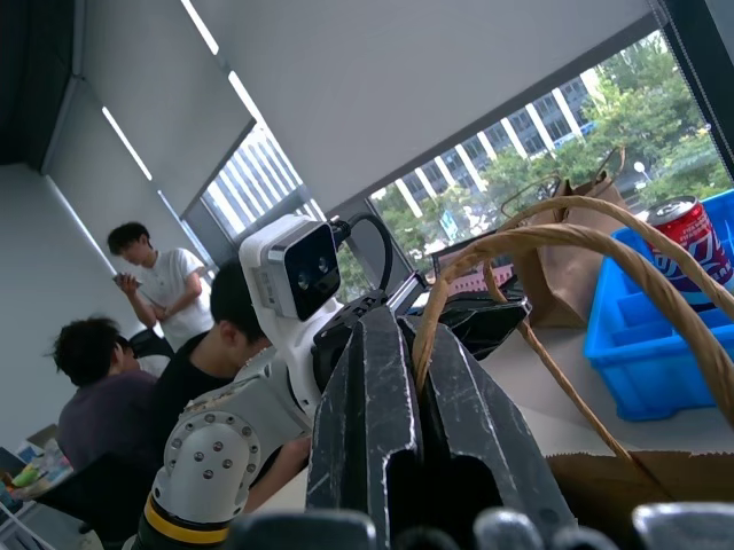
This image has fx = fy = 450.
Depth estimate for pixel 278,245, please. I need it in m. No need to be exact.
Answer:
0.22 metres.
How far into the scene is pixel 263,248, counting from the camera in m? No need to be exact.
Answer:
0.23 metres.
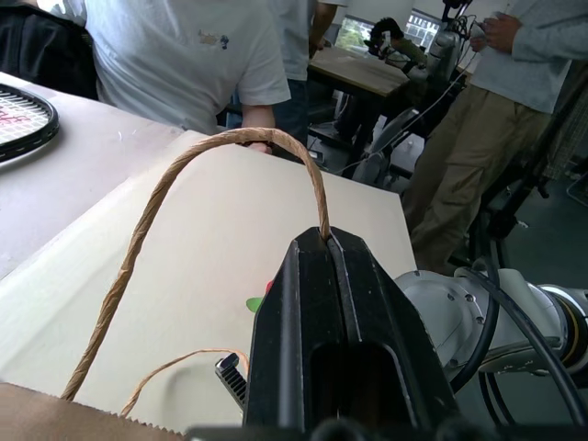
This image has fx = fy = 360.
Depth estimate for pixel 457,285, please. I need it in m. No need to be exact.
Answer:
0.24 metres.
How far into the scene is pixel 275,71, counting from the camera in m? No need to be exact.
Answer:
0.87 metres.
